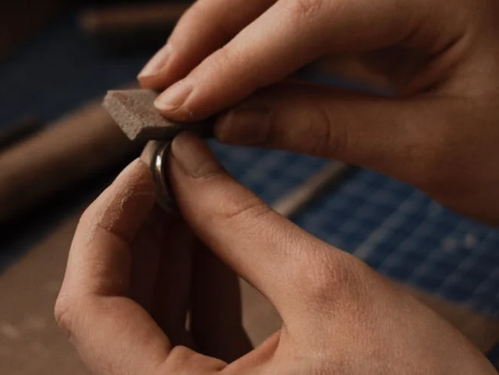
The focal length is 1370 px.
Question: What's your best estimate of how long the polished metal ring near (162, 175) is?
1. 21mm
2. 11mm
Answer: 1.

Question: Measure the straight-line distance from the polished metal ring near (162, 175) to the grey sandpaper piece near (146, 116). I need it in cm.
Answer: 1.8cm

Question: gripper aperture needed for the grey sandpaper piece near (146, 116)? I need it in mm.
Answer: 15mm

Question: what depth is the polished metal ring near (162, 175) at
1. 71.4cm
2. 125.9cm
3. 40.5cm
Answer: 3.

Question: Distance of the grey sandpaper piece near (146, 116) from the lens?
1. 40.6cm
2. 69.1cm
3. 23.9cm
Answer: 1.

